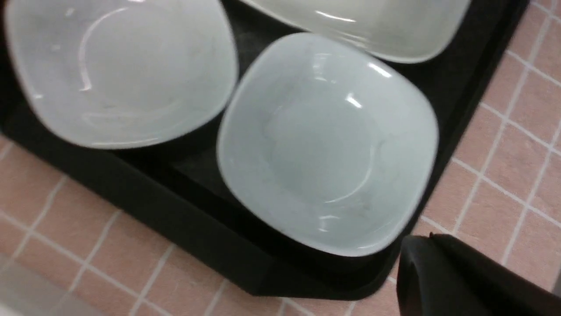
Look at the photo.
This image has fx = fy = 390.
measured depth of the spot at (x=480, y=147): 0.287 metres
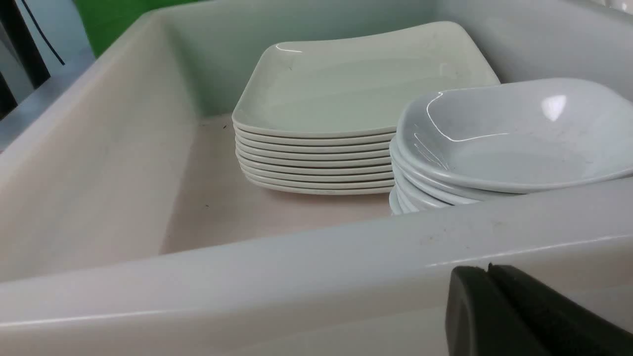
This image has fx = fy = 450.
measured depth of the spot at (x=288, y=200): 0.417 metres
